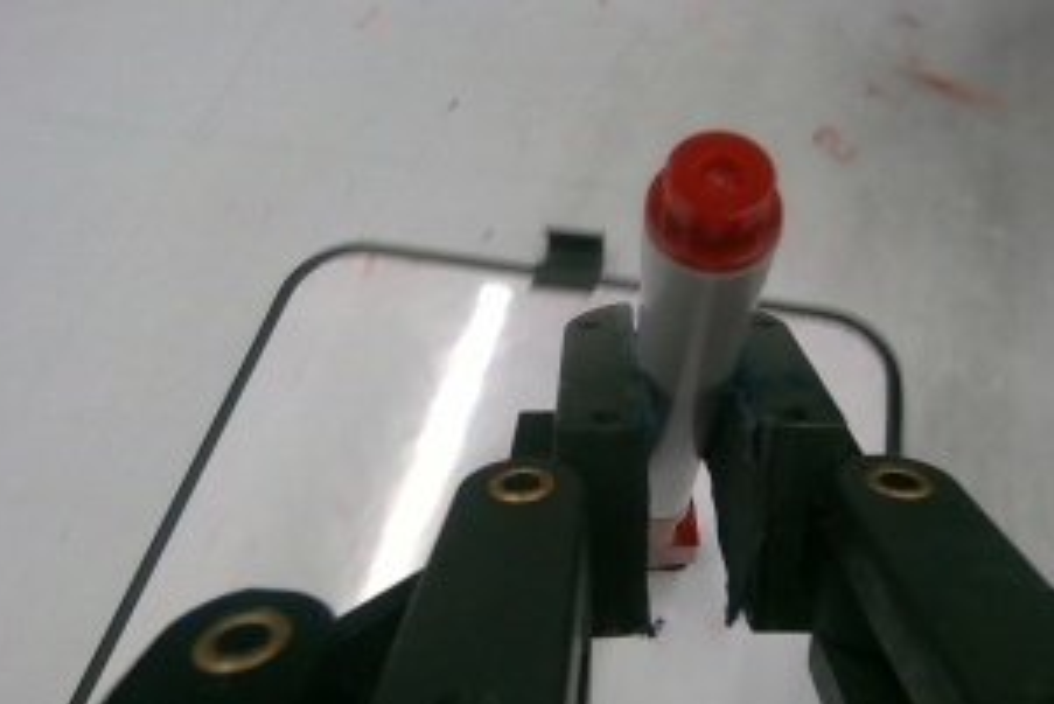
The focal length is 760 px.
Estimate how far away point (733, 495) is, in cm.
9.4
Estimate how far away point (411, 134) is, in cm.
23.3
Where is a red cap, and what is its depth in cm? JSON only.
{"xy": [709, 197], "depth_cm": 7.2}
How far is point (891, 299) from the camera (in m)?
0.200
